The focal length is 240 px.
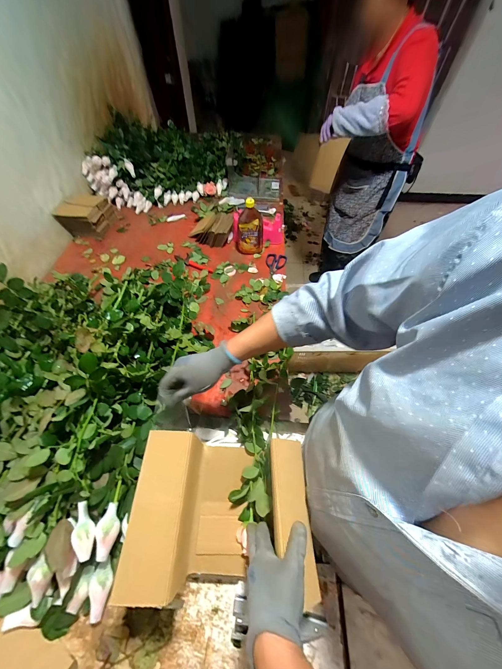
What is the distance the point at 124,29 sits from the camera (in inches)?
50.74

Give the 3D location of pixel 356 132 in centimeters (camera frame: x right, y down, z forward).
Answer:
(46.2, -88.8, 104.8)

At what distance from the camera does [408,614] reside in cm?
20.4

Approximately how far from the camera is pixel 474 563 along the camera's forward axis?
5.96 inches

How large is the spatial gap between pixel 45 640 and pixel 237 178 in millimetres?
1628

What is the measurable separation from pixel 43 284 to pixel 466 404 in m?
1.130

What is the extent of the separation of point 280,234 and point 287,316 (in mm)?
749

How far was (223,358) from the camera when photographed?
0.420 meters

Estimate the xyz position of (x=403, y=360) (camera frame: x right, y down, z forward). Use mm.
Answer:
(139, 24, 222)

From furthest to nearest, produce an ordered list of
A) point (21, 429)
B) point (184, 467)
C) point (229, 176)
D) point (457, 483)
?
point (229, 176)
point (21, 429)
point (184, 467)
point (457, 483)

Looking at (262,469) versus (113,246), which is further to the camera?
(113,246)

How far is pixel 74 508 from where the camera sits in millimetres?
439

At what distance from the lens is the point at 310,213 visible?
2.537m

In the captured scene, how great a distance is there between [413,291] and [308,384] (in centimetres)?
129.4

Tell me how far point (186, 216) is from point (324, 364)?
3.740 ft

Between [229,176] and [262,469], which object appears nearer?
[262,469]

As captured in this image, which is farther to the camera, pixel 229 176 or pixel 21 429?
pixel 229 176

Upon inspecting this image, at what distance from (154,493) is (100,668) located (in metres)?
0.311

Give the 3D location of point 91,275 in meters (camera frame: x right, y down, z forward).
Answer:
(-0.611, -0.225, 0.908)

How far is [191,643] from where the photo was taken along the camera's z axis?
412 mm

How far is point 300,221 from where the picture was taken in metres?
2.620

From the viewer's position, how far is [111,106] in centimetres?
123.8

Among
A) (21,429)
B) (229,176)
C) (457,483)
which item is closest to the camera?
(457,483)
